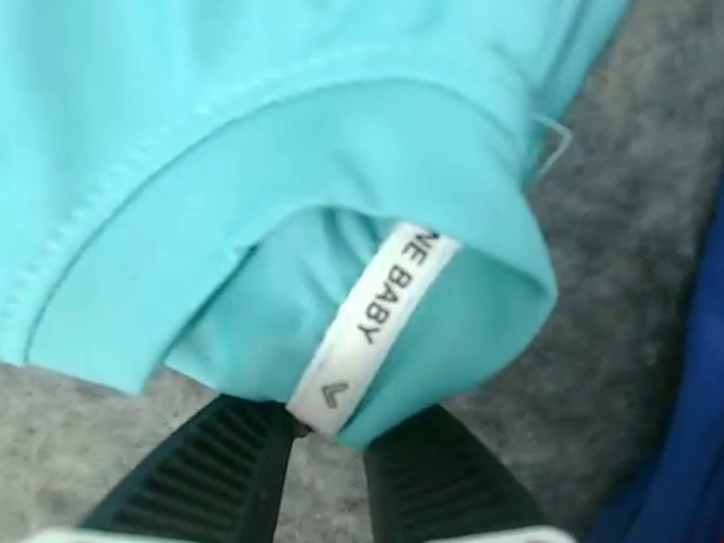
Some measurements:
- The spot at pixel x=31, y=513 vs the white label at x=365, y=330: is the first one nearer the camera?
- no
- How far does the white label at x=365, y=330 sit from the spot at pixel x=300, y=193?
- roughly 27 mm
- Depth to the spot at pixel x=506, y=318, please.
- roughly 105 mm
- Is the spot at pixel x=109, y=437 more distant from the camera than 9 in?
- no
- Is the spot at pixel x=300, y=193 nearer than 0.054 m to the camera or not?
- no
